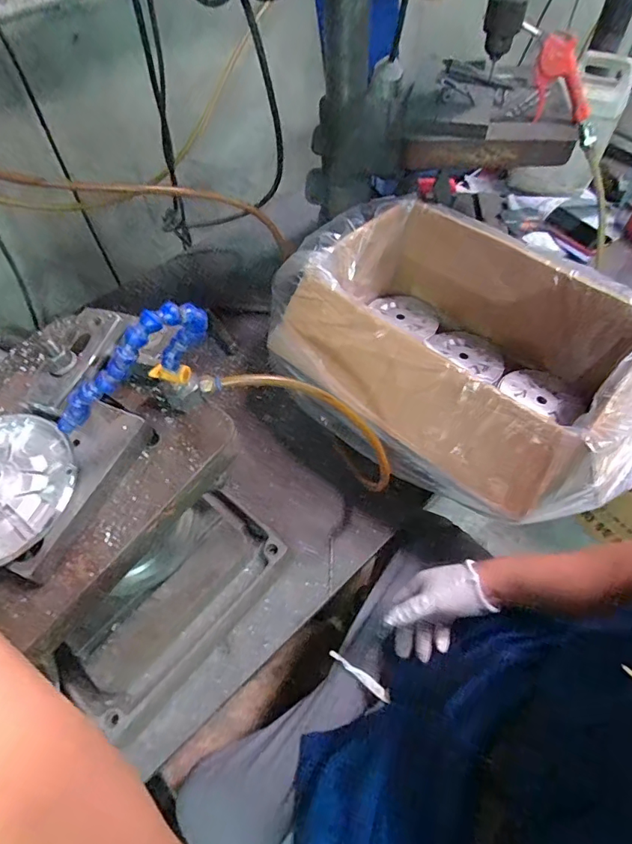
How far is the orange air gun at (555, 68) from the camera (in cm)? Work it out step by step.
Edge pixels: (575, 39), (574, 123)
Physical size ≈ 12.7 cm
Size in pixels = √((575 - 574)² + (123 - 39)²) = 84 px
Focal length ≈ 470 px
Distance from the camera = focal length × physical size / size in pixels = 470 × 12.7 / 84 = 71.1 cm
